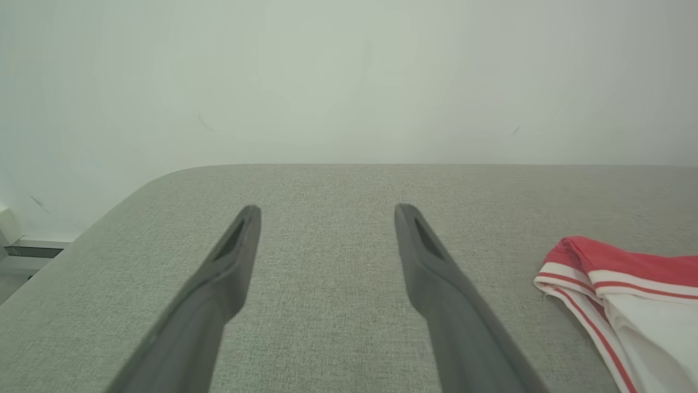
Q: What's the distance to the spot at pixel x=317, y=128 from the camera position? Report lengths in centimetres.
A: 64.3
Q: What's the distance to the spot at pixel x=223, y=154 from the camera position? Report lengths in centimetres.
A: 67.2
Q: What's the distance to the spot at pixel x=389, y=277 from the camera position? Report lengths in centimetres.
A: 26.9
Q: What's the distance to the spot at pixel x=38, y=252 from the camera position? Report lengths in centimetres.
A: 74.1
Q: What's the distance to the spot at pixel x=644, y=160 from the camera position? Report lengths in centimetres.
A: 65.0
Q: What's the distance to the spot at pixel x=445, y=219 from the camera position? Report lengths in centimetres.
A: 33.8
